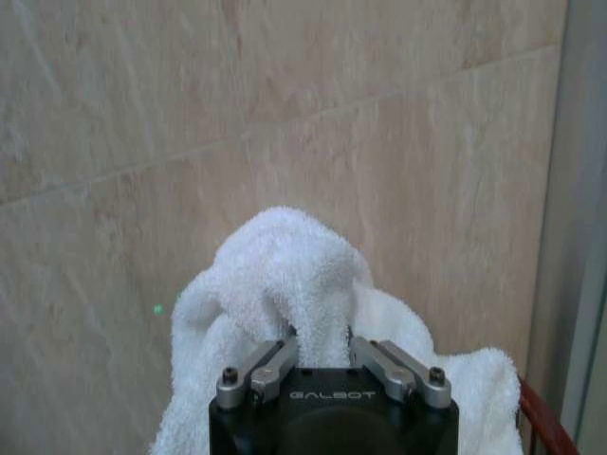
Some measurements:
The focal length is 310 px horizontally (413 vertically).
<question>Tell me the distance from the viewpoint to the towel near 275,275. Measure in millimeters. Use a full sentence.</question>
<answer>The towel near 275,275 sits 184mm from the camera.</answer>
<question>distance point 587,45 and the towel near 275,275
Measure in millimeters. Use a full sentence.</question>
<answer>A string stretched from point 587,45 to the towel near 275,275 would measure 260mm.</answer>
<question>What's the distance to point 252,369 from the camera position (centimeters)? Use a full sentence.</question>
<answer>Measured from the camera, point 252,369 is 13.9cm away.</answer>
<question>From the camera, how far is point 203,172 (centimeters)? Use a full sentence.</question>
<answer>Seen from the camera, point 203,172 lies at a depth of 21.6cm.</answer>
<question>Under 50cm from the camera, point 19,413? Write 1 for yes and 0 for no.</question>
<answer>1</answer>
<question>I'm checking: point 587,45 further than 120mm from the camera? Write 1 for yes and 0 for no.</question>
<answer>1</answer>
